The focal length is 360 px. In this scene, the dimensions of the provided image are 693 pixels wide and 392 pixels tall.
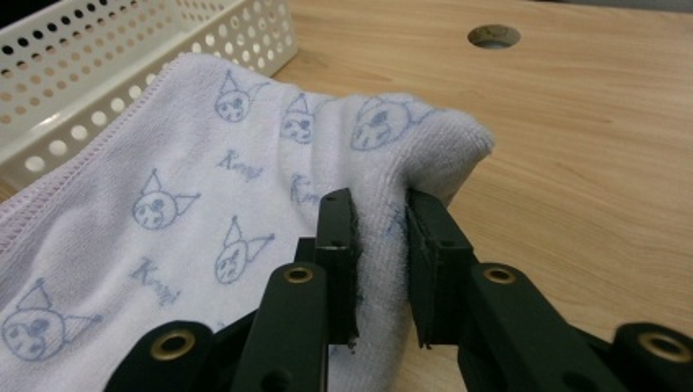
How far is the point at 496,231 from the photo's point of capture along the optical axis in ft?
0.70

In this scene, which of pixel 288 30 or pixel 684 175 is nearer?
pixel 684 175

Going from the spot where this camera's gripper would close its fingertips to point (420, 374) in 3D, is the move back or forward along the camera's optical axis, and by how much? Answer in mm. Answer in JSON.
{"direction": "forward", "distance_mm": 57}

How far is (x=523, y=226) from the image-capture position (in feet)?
0.70

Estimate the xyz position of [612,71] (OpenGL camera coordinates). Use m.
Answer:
(0.222, 0.104, -0.294)

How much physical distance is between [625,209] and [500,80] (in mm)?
147

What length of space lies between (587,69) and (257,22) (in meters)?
0.29

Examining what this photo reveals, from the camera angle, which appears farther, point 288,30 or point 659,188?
point 288,30

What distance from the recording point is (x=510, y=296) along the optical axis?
0.205ft

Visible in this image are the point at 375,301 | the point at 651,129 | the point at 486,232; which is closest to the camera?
the point at 375,301

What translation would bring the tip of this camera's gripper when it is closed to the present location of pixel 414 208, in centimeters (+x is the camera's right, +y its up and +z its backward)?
(0.8, 0.3, 2.2)

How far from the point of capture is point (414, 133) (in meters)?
0.09

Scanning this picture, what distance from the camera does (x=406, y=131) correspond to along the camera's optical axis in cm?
9.5

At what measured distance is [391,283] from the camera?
0.286ft

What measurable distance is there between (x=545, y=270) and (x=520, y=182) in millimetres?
64

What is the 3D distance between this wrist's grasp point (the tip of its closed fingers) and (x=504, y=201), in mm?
146

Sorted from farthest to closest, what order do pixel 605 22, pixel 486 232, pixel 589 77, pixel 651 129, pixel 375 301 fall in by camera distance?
1. pixel 605 22
2. pixel 589 77
3. pixel 651 129
4. pixel 486 232
5. pixel 375 301

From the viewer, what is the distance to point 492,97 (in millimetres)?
293

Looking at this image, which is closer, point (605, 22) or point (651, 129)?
point (651, 129)

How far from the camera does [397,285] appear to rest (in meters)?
0.09

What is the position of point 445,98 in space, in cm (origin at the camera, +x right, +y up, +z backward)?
(8.4, 8.2, -30.0)

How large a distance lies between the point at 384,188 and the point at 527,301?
0.138 ft

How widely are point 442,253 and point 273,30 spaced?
1.068 ft

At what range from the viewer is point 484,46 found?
1.127 ft

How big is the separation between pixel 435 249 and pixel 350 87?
28.1 cm

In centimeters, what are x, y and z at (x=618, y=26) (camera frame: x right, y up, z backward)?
(25.7, 15.9, -33.2)

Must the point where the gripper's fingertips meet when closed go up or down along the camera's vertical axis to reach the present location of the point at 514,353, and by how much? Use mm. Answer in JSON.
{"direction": "down", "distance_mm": 16}
